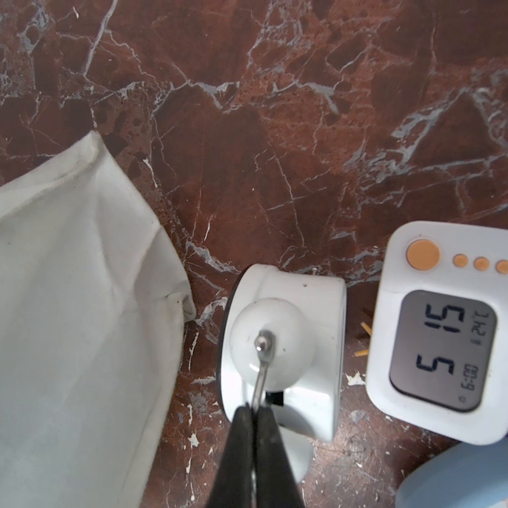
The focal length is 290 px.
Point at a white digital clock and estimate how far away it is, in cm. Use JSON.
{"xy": [448, 334], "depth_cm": 14.7}
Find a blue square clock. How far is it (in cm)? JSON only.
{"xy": [483, 479], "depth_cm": 14.3}
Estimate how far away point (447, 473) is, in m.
0.158
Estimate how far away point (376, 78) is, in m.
0.187
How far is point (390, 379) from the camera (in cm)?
15.7
